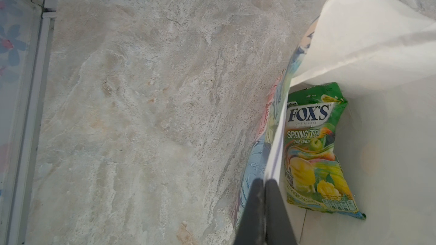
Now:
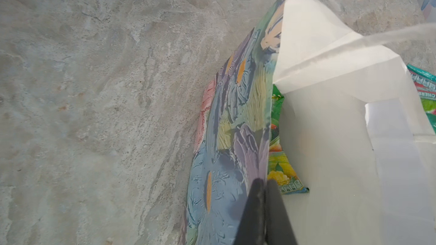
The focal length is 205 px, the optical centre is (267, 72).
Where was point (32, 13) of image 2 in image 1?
[131, 19]
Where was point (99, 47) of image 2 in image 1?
[179, 48]
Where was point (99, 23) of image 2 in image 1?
[179, 27]
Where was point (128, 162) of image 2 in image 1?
[200, 154]
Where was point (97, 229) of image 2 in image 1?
[175, 211]
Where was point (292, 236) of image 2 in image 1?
on the gripper
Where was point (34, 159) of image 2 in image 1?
[130, 142]
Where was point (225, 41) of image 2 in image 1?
[287, 42]
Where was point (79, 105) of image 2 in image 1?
[163, 99]
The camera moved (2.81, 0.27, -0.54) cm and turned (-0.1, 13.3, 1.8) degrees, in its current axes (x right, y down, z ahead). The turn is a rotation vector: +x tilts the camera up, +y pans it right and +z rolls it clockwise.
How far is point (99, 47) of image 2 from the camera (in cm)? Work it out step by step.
In image 1: (179, 48)
Lens distortion: small
With the camera's turn undone = (179, 48) rotated by (0.1, -13.3, -1.8) degrees = (114, 48)
Shift in x = 114 - 99 = 15 px
Pixels from centre = 114 - 267 = -153 px
Depth = (focal length · move right - pixels from centre · move ahead) / shift = (205 · 2.81 - (-153) · (-0.54)) / 15 = (576.05 - 82.62) / 15 = 493.43 / 15 = 32.9 cm
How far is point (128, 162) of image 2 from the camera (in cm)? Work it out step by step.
In image 1: (200, 154)
Lens distortion: small, but non-square pixels can throw off triangulation
Estimated depth ≈ 29.6 cm
